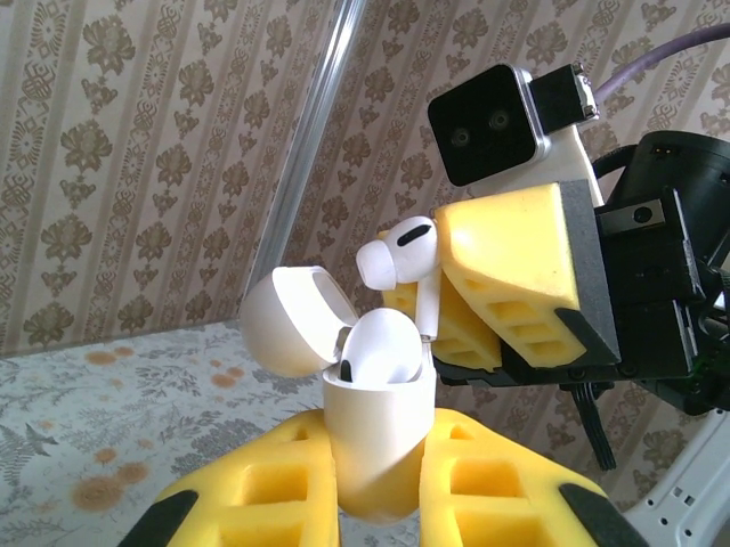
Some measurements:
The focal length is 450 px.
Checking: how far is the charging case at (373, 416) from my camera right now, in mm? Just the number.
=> 75
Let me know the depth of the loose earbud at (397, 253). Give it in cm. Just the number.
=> 11.0
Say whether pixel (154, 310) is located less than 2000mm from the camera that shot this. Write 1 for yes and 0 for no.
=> 1
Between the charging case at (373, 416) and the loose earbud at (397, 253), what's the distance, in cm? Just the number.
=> 4.6
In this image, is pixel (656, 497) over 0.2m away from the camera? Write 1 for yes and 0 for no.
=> 1
